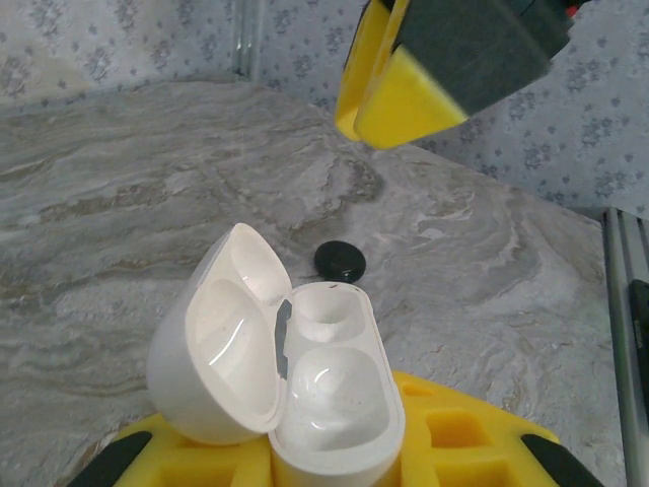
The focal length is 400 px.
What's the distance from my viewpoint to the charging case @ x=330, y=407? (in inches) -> It's roughly 2.5 inches from the lens.
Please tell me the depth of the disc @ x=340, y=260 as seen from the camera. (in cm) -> The camera is 36.6 centimetres from the disc @ x=340, y=260.
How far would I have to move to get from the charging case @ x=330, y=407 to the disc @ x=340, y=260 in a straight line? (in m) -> ~0.304 metres
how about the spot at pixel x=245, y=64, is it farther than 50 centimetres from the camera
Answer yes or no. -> yes
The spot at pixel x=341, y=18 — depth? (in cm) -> It's roughly 69.6 centimetres from the lens.
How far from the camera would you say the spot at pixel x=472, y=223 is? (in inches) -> Maybe 19.8 inches.
